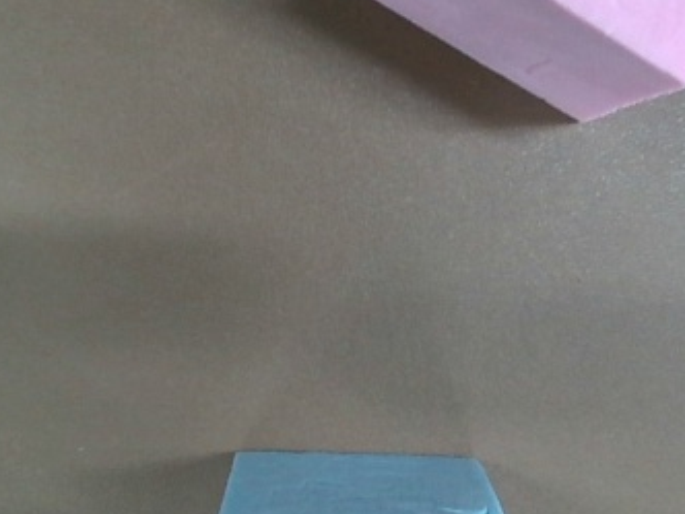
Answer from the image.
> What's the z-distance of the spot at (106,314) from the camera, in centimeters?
I'd say 19.6 centimeters.
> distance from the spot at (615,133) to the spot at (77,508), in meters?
About 0.162 meters.
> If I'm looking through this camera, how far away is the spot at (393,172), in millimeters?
It's 193 millimeters away.
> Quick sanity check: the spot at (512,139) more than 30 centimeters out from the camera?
No.
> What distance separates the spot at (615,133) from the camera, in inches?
I'd say 7.6 inches.
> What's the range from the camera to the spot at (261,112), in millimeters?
Close to 192 millimeters.
